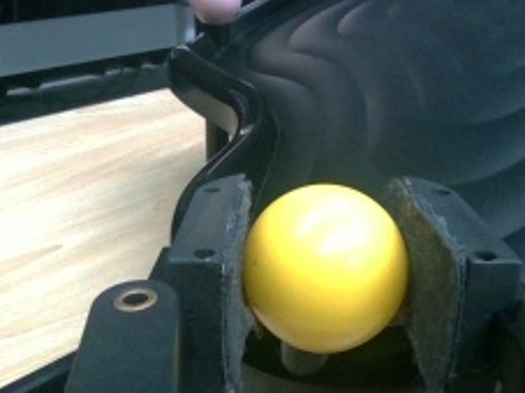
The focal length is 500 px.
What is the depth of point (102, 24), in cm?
162.7
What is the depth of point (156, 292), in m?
0.07
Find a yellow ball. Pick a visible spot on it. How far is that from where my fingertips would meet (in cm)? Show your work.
Where the fingertips would meet: pixel (321, 232), depth: about 11.2 cm
Yellow ball: pixel (324, 267), depth: about 8.3 cm
Ahead = object depth - fingertip depth = 8.3 - 11.2 = -2.9 cm
Right of the fingertips: about -0.2 cm
Down from the fingertips: about 0.4 cm
Straight-line distance = sqrt(ahead^2 + right^2 + down^2) = sqrt((-2.9)^2 + (-0.2)^2 + 0.4^2) = 2.9 cm
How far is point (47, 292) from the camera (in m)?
0.27
